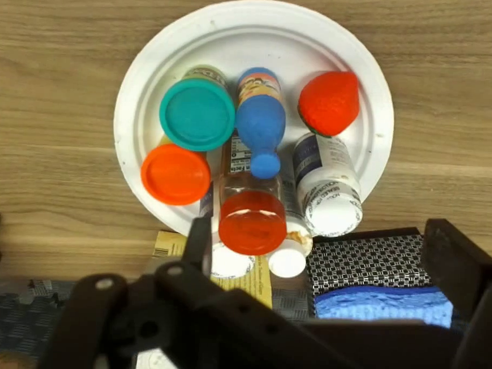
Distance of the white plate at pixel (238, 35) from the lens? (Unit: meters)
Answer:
About 0.281 m.
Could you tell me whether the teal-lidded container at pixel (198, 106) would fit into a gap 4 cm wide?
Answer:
nope
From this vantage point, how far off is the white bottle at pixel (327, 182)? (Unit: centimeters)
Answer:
Close to 26.9 cm.
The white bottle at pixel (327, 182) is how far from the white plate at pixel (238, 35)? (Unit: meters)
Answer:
The distance is about 0.121 m.
